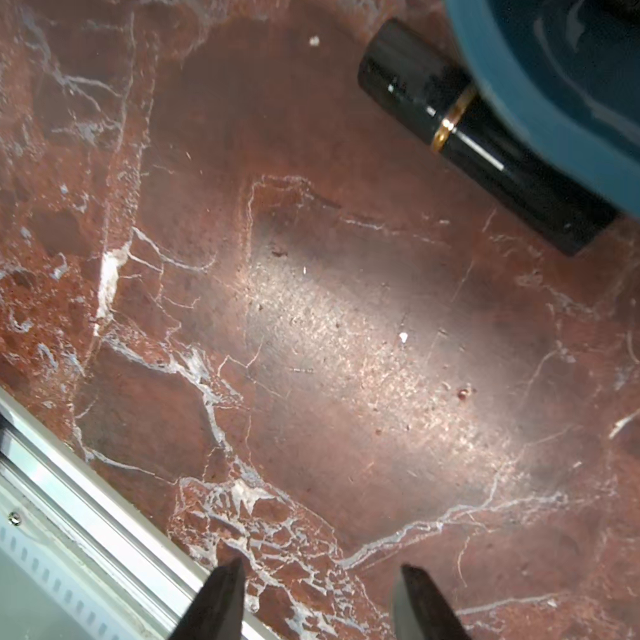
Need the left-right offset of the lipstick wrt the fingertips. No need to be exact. The horizontal offset in the image from the tool tip to the lipstick is 4 centimeters right.
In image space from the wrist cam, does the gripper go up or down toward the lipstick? To aim directly at the lipstick, the end effector must shift, in its own camera frame, up.
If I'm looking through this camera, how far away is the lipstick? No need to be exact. The range from the camera to the lipstick is 12 centimeters.
